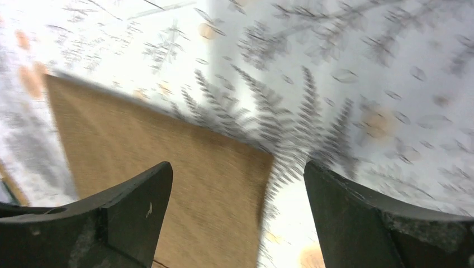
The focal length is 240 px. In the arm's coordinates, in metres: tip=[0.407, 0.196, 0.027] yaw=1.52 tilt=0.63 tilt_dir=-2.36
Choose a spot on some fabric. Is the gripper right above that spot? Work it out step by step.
Fabric: at (117, 142)
Spot straight below the gripper: (252, 151)
Gap right in the picture: about -0.142 m
Gap up in the picture: about -0.025 m (as if seen from straight overhead; perspective puts the point's pixel above the landing spot)
Picture right, in the arm's axes = (cos(yaw), sin(yaw)) = (cos(1.52), sin(1.52)) = (0.051, 0.999)
Picture up, in the arm's axes = (-sin(yaw), cos(yaw)) = (-0.999, 0.051)
Move = gap right * picture right + gap up * picture up = -0.142 * (0.051, 0.999) + (-0.025) * (-0.999, 0.051) = (0.018, -0.143) m
Goal = tip + move = (0.407, 0.196) + (0.018, -0.143) = (0.425, 0.053) m
Length of the move = sqrt(0.018^2 + (-0.143)^2) = 0.144 m
Lined up (within 0.02 m)? 0.144 >= 0.02, so no
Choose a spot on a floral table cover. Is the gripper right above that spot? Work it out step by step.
Floral table cover: at (330, 80)
Spot straight below the gripper: (252, 151)
Gap right in the picture: about 0.042 m
Gap up in the picture: about 0.053 m
Picture right, in the arm's axes = (cos(yaw), sin(yaw)) = (cos(1.52), sin(1.52)) = (0.051, 0.999)
Picture up, in the arm's axes = (-sin(yaw), cos(yaw)) = (-0.999, 0.051)
Move = gap right * picture right + gap up * picture up = 0.042 * (0.051, 0.999) + 0.053 * (-0.999, 0.051) = (-0.051, 0.045) m
Goal = tip + move = (0.407, 0.196) + (-0.051, 0.045) = (0.356, 0.241) m
Length of the move = sqrt((-0.051)^2 + 0.045^2) = 0.068 m
Lined up (within 0.02 m)? 0.068 >= 0.02, so no
